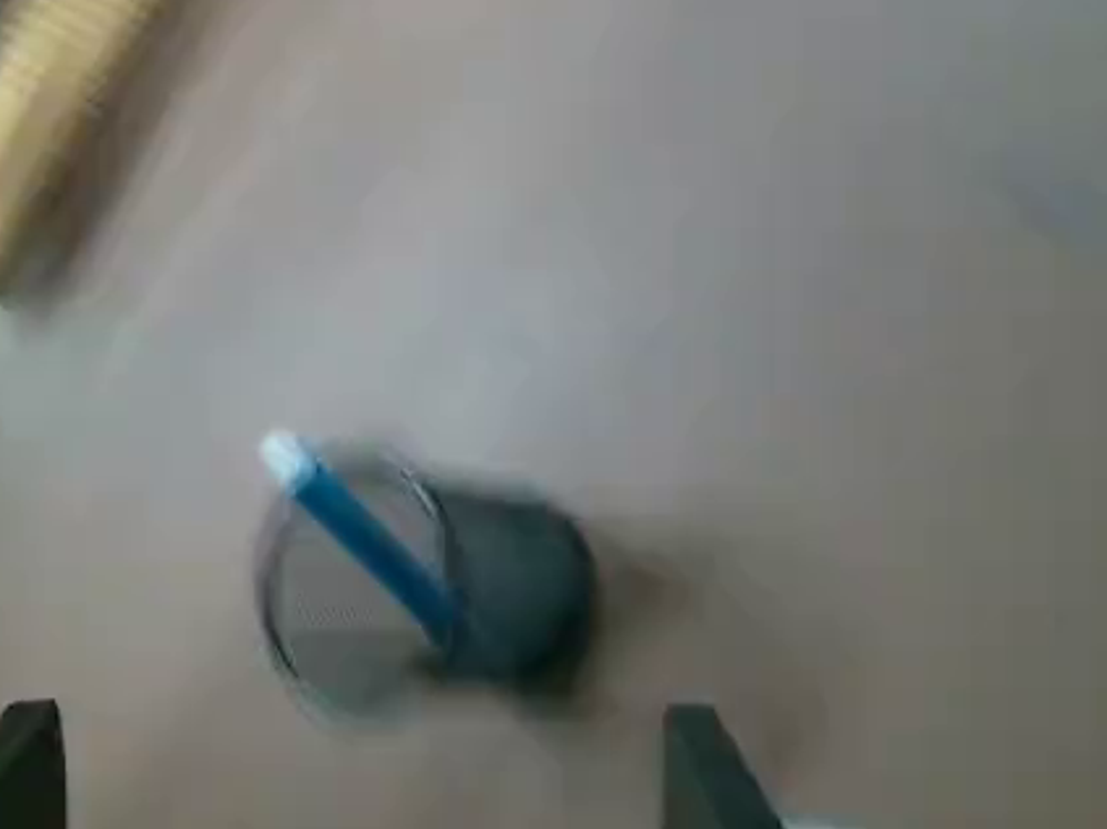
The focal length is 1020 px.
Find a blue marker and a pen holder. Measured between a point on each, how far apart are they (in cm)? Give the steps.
Blue marker: at (372, 537), depth ≈ 33.3 cm
Pen holder: at (474, 589), depth ≈ 35.5 cm
Offset in the image plane ≈ 4.1 cm
Depth offset = 35.5 - 33.3 = 2.2 cm
Total distance = √(offset in the image plane² + depth offset²) = √(4.1² + 2.2²) = 4.7 cm
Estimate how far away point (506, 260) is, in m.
0.44
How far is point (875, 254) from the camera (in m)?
0.34
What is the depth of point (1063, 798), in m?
0.28
